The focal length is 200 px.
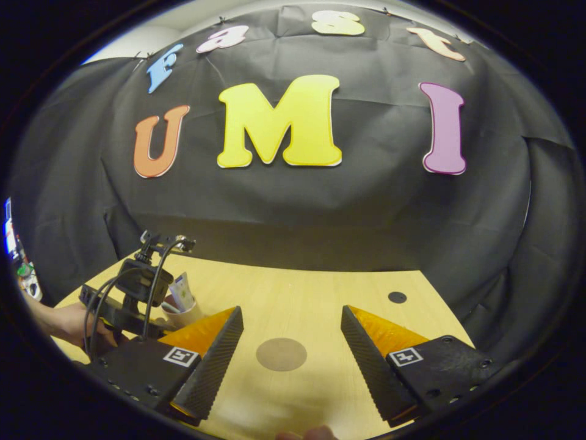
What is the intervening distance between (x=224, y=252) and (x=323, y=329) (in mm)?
395

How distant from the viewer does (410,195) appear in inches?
17.08

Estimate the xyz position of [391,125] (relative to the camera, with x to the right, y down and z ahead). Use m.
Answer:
(0.246, -0.272, 0.393)

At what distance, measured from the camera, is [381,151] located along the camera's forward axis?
1.375 feet

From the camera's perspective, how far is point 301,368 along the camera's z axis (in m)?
0.239

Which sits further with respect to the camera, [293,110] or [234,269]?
[234,269]

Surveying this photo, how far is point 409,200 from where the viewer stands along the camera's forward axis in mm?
439

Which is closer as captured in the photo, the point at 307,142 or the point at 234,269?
the point at 307,142

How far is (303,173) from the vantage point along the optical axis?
48.1 cm

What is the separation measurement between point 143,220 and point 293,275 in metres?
0.619

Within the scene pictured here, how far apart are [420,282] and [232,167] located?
670 millimetres

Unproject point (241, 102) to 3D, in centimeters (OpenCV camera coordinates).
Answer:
(-15.2, -39.3, 46.3)

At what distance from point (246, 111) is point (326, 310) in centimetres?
62.5

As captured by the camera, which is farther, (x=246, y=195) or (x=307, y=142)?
(x=246, y=195)

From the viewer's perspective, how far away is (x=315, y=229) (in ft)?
1.678

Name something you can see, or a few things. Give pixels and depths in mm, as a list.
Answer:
- coaster (281, 354): 271 mm
- cup (180, 316): 271 mm

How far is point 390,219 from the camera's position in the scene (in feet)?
1.534

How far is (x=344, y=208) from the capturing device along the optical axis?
1.573 ft
